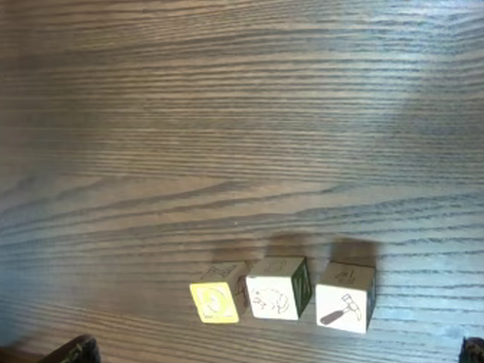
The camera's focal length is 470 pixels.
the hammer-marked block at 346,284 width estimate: 33 mm
